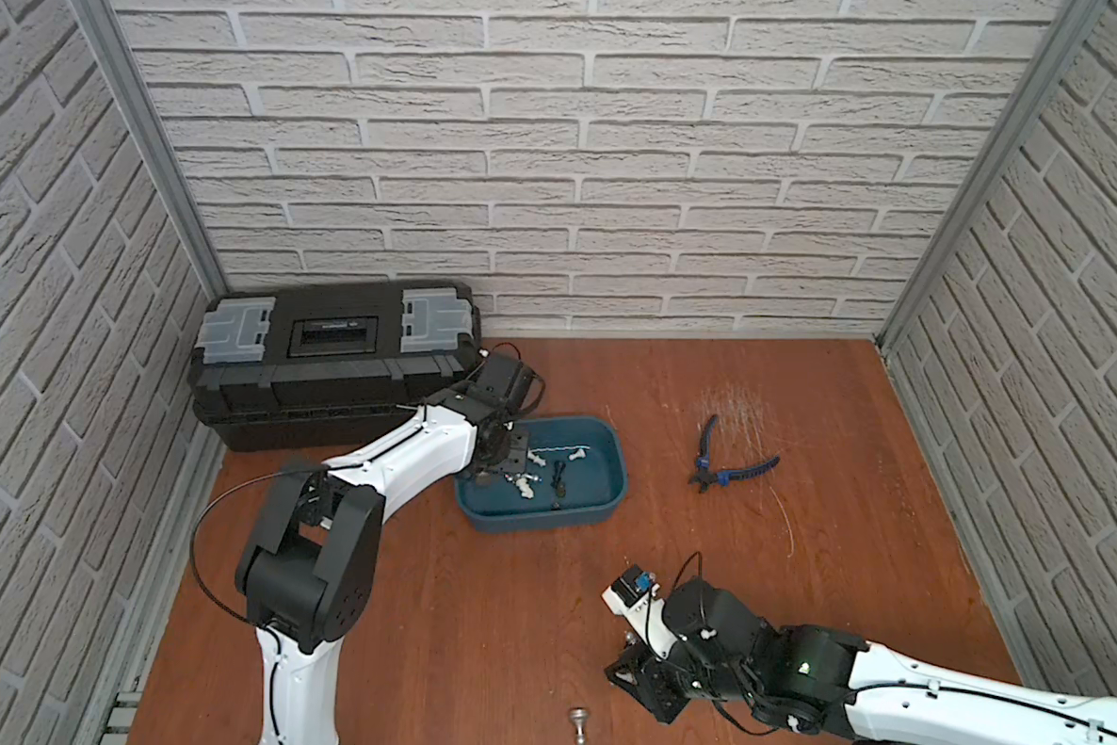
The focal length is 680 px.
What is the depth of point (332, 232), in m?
1.112
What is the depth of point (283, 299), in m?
1.033
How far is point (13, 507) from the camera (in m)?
0.725
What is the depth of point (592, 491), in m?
1.026
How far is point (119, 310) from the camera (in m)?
0.908
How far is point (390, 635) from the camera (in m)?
0.888
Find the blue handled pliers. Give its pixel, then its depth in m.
(704, 477), 1.032 m
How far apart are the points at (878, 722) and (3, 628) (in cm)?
84.6
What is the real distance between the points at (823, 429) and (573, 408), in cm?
40.8
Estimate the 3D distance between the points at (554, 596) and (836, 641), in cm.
41.4
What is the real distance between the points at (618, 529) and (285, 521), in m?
0.564
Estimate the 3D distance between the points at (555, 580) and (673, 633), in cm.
33.9
